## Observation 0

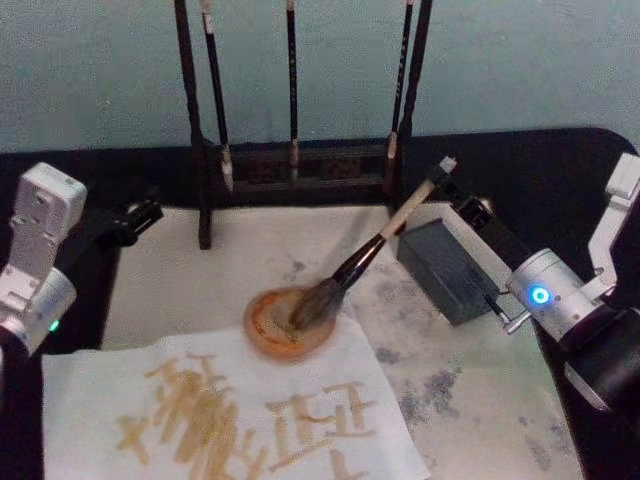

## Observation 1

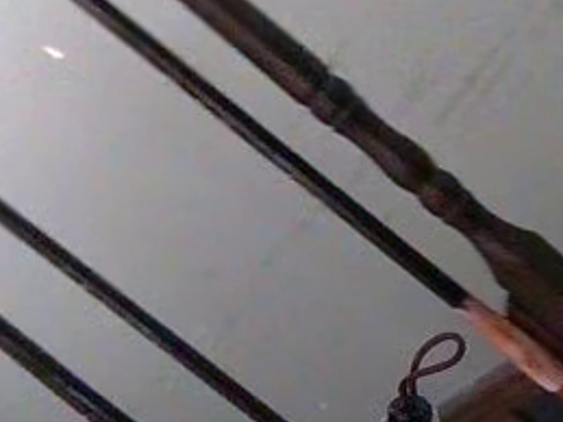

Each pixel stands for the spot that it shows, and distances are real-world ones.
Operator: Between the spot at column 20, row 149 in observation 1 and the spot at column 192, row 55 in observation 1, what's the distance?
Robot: 191 mm
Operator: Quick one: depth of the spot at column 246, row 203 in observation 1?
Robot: 540 mm
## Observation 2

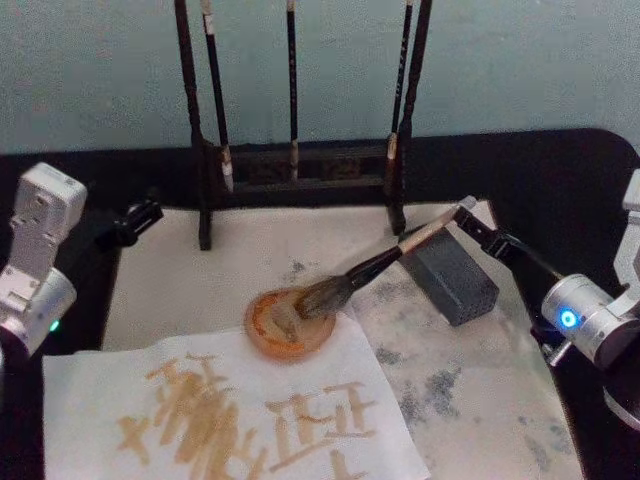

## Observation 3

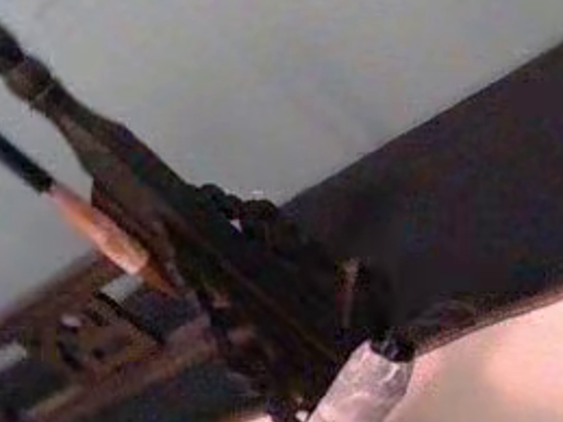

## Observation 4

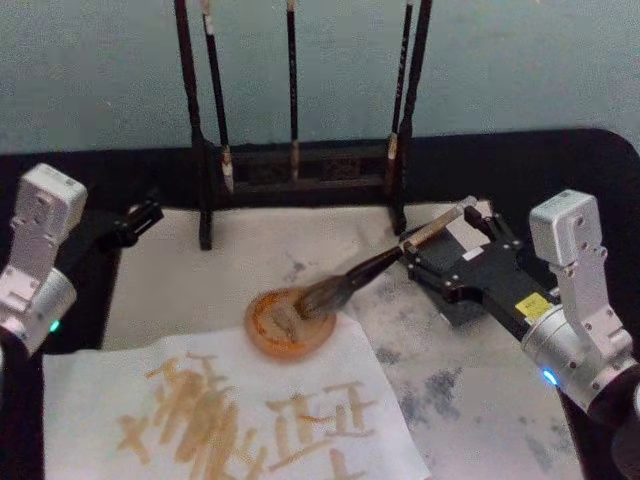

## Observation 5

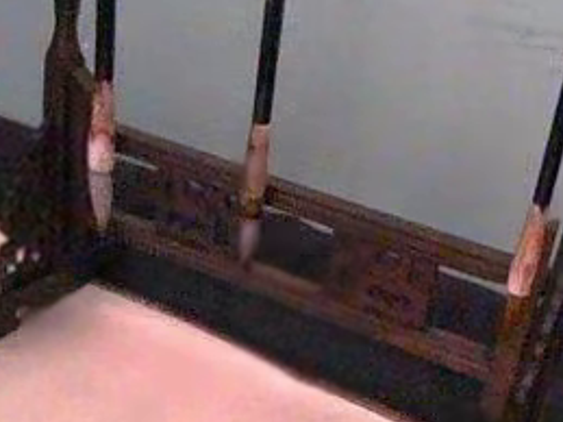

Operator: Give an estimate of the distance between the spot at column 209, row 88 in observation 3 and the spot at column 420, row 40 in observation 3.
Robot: 113 mm
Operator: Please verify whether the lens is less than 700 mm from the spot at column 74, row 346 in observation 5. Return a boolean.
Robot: True
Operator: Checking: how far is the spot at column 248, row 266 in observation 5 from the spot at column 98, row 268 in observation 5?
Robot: 131 mm
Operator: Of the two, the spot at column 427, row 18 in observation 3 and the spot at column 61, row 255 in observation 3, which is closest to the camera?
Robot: The spot at column 427, row 18 in observation 3
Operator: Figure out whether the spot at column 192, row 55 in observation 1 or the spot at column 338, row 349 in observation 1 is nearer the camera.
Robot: The spot at column 192, row 55 in observation 1
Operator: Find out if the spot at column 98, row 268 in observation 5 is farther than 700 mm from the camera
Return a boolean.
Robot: False
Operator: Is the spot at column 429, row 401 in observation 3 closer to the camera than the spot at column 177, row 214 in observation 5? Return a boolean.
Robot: True
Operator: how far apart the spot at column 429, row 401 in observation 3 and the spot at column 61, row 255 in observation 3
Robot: 328 mm
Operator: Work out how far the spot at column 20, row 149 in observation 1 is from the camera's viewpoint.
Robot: 613 mm
